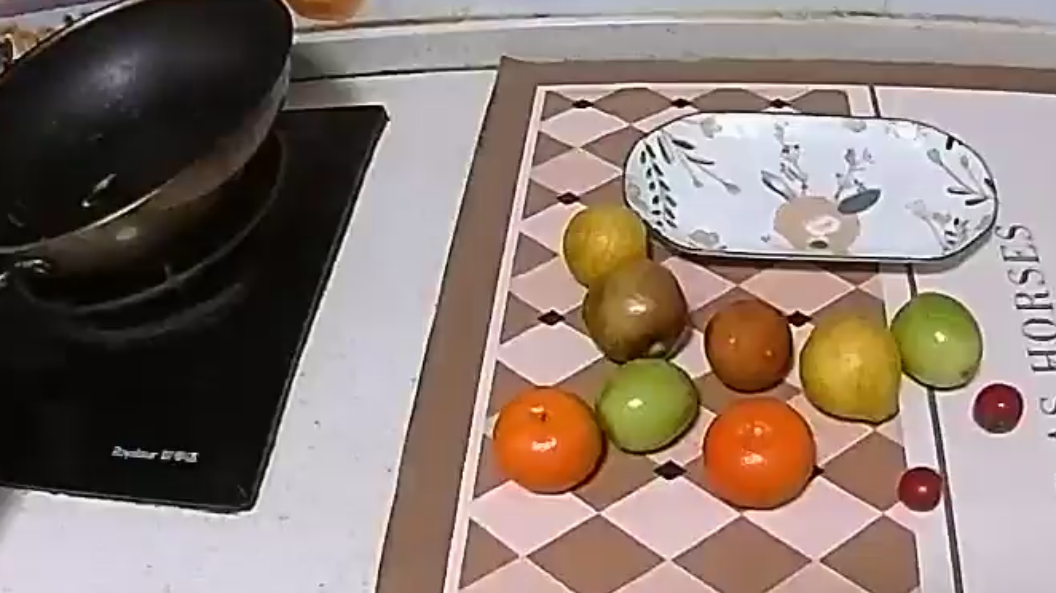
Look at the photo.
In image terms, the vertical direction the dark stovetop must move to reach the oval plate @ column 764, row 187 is up.
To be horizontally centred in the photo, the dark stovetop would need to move right.
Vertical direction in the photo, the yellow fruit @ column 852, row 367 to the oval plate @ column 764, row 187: up.
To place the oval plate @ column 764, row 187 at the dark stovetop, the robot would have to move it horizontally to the left in the image.
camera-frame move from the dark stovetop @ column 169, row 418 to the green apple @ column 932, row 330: 507 mm right, 61 mm up and 30 mm back
